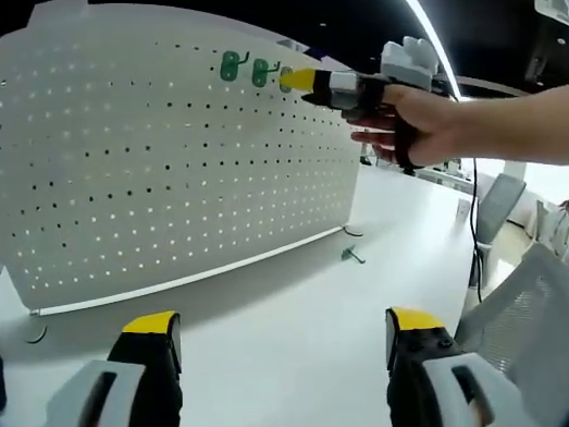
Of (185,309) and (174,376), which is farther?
(185,309)

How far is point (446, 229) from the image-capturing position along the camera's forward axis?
2.159ft

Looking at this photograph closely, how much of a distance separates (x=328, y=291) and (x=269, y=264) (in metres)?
0.119

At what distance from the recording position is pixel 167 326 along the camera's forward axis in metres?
0.084

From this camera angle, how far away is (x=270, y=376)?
203mm

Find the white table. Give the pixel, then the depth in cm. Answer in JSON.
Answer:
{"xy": [289, 332], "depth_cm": 26.7}

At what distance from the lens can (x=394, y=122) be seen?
0.246 meters

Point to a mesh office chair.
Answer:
[540,310]

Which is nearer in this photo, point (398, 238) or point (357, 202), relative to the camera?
point (398, 238)

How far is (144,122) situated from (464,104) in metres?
0.349

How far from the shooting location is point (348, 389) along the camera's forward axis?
188 millimetres

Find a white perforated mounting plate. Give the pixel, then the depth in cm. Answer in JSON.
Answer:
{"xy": [148, 158], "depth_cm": 23.5}

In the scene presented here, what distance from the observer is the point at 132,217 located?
243 millimetres

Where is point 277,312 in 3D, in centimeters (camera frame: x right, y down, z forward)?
(-0.9, 13.7, 30.1)

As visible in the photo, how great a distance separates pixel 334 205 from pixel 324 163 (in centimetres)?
11.8

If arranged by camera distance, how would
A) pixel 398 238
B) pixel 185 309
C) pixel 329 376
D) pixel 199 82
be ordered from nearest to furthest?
pixel 329 376 < pixel 199 82 < pixel 185 309 < pixel 398 238

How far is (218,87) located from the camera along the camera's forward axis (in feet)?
0.853

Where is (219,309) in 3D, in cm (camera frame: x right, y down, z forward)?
(-9.0, 13.4, 29.1)

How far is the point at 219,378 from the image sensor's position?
190mm

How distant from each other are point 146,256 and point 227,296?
5.18 inches
